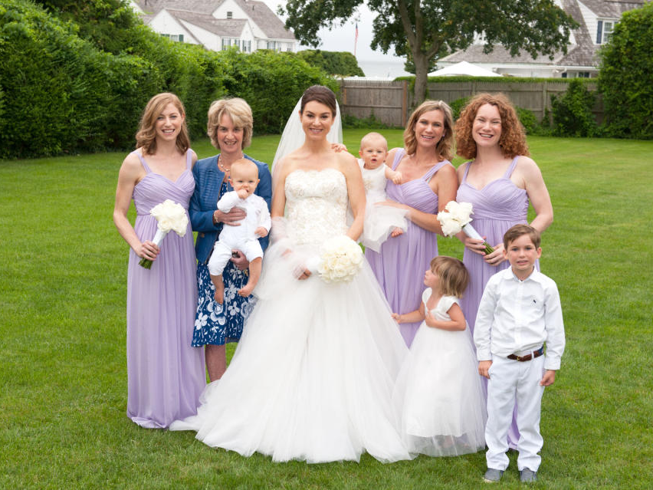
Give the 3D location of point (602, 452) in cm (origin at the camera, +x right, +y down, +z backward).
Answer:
(184, 138, -502)

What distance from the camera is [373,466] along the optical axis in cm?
463

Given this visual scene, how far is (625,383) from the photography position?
637 centimetres

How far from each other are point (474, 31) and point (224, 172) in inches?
1290

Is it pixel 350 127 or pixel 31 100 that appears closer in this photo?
pixel 31 100

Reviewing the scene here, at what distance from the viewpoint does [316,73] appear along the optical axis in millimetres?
32779

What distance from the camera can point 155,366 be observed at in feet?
16.9

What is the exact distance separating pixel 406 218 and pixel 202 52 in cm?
2158

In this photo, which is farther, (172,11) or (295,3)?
(172,11)

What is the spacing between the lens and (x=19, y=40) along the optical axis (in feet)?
56.8

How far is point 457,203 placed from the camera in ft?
15.6

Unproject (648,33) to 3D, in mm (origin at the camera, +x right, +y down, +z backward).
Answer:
(12305, -8097, -28873)

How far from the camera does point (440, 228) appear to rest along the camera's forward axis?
525 centimetres

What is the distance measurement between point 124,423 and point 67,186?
1088cm

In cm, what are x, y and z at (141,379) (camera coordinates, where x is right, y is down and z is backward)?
(-129, 93, -523)

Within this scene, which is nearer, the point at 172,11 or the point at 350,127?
the point at 350,127

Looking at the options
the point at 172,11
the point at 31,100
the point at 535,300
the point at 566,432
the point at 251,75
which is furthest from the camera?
the point at 172,11

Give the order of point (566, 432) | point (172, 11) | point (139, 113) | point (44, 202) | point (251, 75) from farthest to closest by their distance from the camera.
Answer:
point (172, 11), point (251, 75), point (139, 113), point (44, 202), point (566, 432)

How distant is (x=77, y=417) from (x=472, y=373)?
283cm

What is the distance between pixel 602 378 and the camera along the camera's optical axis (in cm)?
647

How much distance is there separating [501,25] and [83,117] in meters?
21.7

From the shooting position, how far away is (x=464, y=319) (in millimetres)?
4912

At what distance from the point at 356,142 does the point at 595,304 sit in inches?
777
